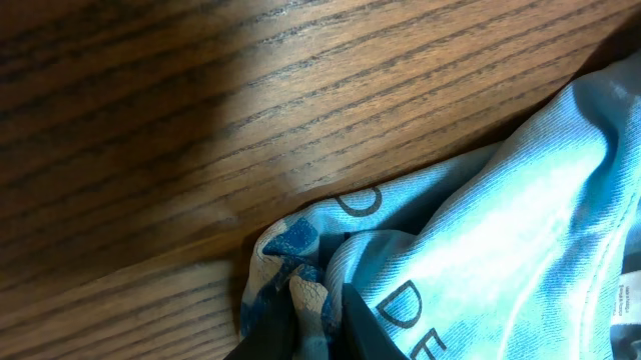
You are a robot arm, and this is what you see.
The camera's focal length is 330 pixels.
Were the white tag at (626,316) exchanged with an item placed at the very middle of the picture, in which direction, right or left, would the item be carried?
A) right B) left
Answer:
A
Camera's-eye view: which sideways move, left or right, would carry the gripper clear of the white tag at (626,316)?
A) right B) left
Answer:
B
